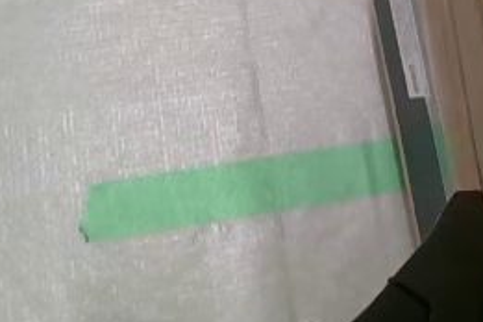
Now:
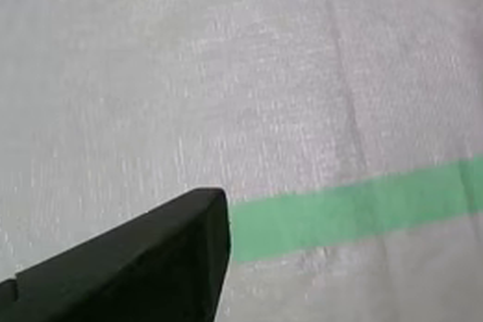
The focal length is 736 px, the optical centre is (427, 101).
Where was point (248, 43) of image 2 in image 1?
[150, 8]
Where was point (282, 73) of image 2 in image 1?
[184, 41]
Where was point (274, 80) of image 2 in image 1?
[175, 48]
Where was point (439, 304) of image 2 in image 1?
[334, 285]
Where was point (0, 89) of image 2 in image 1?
out of view
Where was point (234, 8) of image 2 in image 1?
out of view
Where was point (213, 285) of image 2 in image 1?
on the gripper
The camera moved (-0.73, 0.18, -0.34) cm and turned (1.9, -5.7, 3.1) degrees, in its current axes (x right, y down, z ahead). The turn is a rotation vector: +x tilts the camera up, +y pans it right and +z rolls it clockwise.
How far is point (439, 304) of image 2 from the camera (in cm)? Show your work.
Same point in image 1: (334, 285)
Lens distortion: small
Corrected for the turn = (334, 285) rotated by (-1.9, 5.7, -3.1) degrees = (418, 313)
Parallax in x = 418 - 439 = -21 px
Pixels from centre = 418 - 427 = -9 px
Depth = (focal length · move right - pixels from centre · move ahead) / parallax = (736 · (-0.73) - (-9) · (-0.34)) / (-21) = (-537.28 - 3.06) / (-21) = -540.34 / (-21) = 25.7 cm
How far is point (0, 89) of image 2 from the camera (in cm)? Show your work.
Same point in image 1: out of view, so can't triangulate
Estimated depth ≈ 26.2 cm
